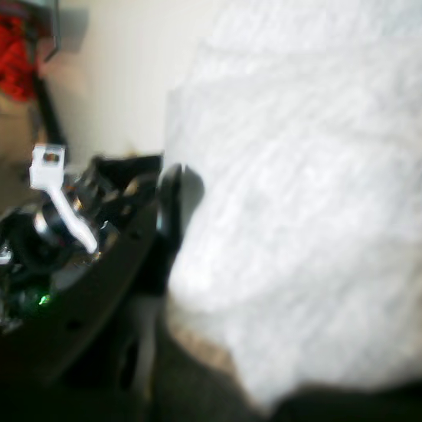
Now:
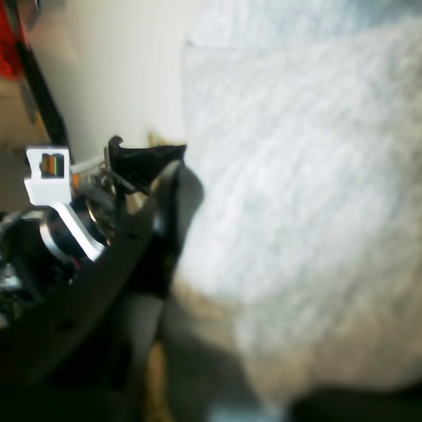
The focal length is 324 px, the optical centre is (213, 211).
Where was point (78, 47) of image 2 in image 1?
[88, 84]
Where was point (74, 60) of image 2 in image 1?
[83, 94]
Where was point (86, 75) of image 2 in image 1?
[92, 108]
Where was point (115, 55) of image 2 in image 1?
[119, 96]
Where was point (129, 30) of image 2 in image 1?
[132, 79]
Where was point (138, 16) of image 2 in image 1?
[140, 70]
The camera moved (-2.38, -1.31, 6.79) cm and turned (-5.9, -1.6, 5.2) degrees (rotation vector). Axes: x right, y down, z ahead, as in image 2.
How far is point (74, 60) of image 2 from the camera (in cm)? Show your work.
Match in image 1: (83, 94)
Lens distortion: small
With the camera's turn undone = (83, 94) rotated by (5.9, 1.6, -5.2) degrees = (76, 69)
Disparity in y = 69 - 60 = 9 px, too small to triangulate
Depth by eye ≈ 62.9 cm
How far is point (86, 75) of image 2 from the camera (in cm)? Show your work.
Match in image 1: (92, 108)
Lens distortion: small
With the camera's turn undone = (92, 108) rotated by (5.9, 1.6, -5.2) degrees = (87, 83)
Disparity in y = 83 - 75 = 8 px, too small to triangulate
Depth by eye ≈ 58.7 cm
